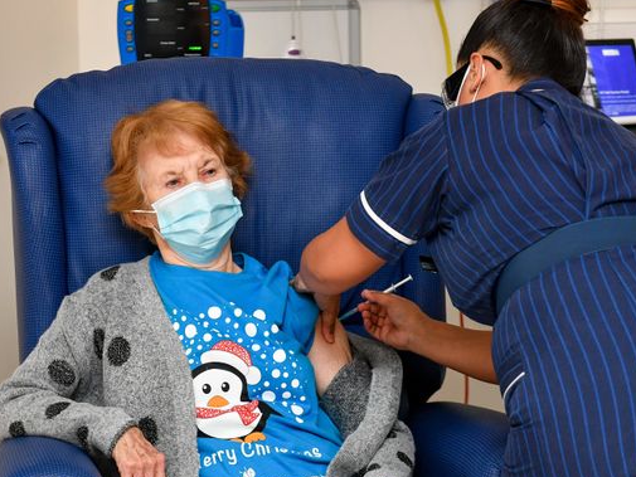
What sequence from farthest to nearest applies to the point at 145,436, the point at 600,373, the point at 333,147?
the point at 333,147
the point at 145,436
the point at 600,373

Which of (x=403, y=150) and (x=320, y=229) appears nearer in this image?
(x=403, y=150)

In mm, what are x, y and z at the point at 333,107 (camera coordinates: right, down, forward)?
(26, -225, 1989)

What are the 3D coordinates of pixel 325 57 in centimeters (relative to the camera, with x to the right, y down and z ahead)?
(2, -52, 334)

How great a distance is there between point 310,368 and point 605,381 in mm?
577

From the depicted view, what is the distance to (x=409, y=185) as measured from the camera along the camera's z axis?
1495 millimetres

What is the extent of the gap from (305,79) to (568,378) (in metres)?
0.85

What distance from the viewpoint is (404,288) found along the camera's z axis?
1980mm

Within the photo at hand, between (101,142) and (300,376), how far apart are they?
515 millimetres

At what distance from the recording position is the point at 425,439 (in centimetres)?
179

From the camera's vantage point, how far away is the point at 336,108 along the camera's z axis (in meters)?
1.99

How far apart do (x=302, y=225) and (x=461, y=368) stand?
360 mm

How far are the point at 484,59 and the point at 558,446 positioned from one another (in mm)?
547

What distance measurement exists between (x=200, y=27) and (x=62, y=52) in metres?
0.99

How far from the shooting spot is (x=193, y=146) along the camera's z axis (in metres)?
1.81

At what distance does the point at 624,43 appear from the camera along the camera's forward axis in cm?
318

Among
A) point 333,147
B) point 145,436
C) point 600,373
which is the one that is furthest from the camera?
point 333,147

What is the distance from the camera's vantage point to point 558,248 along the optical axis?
1.41 metres

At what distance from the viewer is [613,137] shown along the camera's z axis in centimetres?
147

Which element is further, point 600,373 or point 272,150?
point 272,150

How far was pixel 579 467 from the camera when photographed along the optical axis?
134cm

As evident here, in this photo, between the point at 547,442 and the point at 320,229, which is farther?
the point at 320,229

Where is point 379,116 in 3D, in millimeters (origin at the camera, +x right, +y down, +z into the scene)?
(107, -211, 2006)
